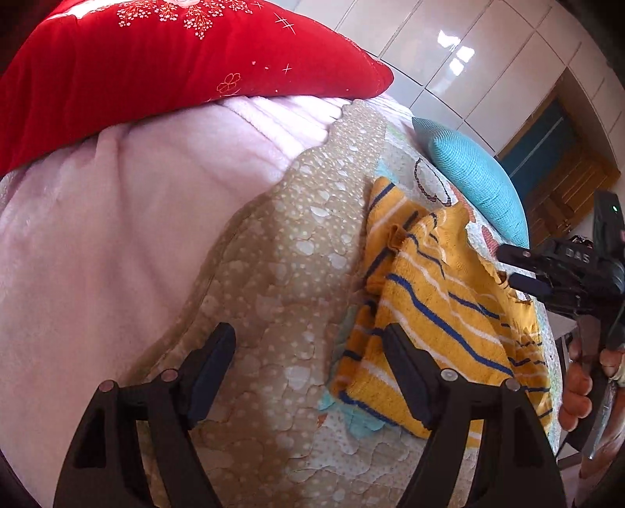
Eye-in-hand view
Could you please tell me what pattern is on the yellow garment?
Dark blue and pale stripes

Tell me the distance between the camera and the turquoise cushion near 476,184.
Approximately 18.0 inches.

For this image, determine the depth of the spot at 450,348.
Approximately 5.8 inches.

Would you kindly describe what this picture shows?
A bed with a pink blanket, a quilted cover, a red pillow, a turquoise cushion and a crumpled yellow garment is seen past black gripper fingers, with a hand holding a black device at the right.

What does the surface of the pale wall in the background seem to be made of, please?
It seems to be made of glossy ceramic tiles.

